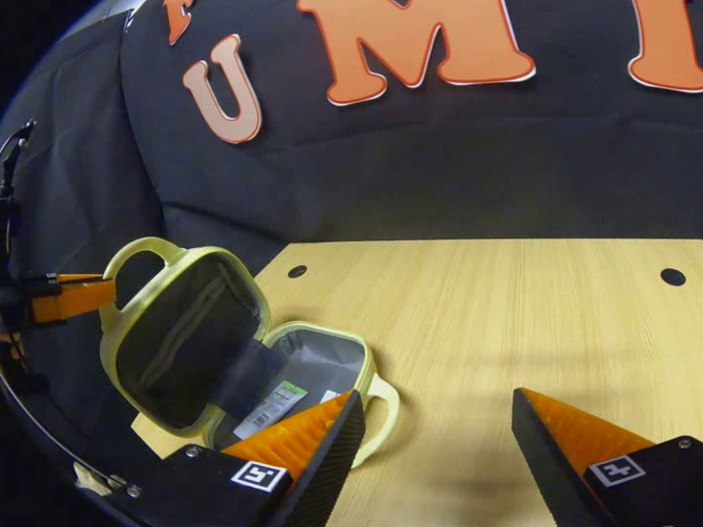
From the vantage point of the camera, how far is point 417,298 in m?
0.586

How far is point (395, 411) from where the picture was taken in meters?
0.337

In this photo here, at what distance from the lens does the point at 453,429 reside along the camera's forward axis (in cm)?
34.0

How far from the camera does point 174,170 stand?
2.533 feet

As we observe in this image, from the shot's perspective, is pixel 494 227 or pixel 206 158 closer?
pixel 494 227

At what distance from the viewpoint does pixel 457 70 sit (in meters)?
0.403

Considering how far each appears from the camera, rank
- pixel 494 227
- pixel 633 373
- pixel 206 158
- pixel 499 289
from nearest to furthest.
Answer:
pixel 633 373
pixel 499 289
pixel 494 227
pixel 206 158

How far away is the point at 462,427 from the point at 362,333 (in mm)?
270

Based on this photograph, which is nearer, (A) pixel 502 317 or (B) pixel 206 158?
(A) pixel 502 317

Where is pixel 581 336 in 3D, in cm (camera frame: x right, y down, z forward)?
(33.4, 12.7, 36.9)

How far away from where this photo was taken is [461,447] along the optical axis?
31.4cm

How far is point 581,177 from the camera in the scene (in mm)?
444

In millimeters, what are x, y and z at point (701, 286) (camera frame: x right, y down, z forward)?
(613, 48, 301)

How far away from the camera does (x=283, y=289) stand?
79.2 cm

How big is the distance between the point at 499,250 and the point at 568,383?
0.371 metres

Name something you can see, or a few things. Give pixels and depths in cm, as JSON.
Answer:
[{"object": "suitcase", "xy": [231, 363], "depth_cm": 46.4}, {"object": "flat packet", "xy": [273, 404], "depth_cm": 44.6}, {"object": "wooden desk", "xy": [545, 334], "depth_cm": 40.5}]

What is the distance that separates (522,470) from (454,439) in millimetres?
101

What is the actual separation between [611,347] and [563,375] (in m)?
0.093
